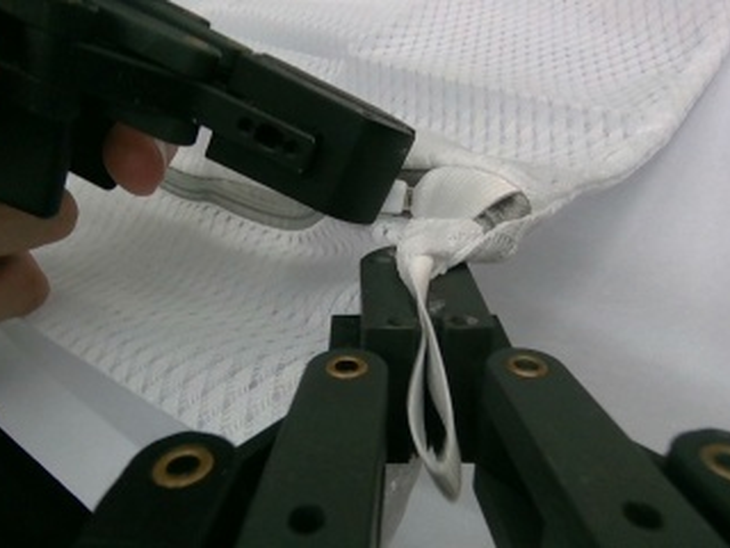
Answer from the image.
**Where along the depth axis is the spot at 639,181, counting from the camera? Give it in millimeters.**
178

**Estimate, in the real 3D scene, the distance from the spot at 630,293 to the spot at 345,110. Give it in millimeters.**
109

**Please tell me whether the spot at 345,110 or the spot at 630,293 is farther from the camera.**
spot at 630,293

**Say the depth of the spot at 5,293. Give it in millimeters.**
141

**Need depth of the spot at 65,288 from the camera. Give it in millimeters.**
190

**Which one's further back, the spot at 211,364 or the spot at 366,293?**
spot at 211,364

